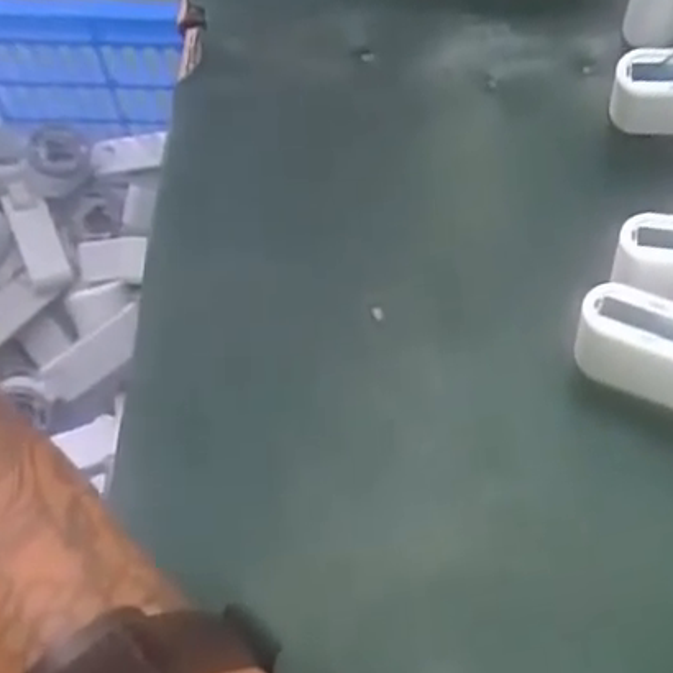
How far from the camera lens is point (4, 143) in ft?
3.118

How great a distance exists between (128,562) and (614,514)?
17.4 centimetres

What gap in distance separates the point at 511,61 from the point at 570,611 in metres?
0.233

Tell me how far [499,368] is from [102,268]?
0.613m

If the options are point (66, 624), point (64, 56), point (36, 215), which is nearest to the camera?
point (66, 624)

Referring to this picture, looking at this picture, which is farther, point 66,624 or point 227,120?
point 227,120

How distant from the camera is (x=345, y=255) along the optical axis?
0.418 meters

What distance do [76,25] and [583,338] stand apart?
0.615m

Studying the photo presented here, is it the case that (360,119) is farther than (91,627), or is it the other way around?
(360,119)

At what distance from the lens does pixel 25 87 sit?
917 millimetres

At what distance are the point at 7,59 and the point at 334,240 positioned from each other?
1.880 feet

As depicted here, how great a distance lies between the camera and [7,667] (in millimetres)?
280

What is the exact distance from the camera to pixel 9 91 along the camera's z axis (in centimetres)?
92.2

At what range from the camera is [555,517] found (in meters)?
0.380

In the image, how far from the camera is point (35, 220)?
3.175 ft

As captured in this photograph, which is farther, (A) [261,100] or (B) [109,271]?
(B) [109,271]

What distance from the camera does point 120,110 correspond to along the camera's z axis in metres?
0.938

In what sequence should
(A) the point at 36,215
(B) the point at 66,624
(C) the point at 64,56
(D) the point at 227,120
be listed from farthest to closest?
(A) the point at 36,215
(C) the point at 64,56
(D) the point at 227,120
(B) the point at 66,624

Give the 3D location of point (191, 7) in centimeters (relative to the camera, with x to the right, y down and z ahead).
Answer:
(-6.5, -14.6, 46.1)

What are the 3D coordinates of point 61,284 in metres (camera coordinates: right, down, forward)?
(-0.246, -0.048, 0.972)

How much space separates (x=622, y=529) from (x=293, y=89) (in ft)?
0.731

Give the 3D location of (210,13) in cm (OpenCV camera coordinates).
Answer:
(-5.6, -14.4, 46.3)

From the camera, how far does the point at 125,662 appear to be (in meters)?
0.275
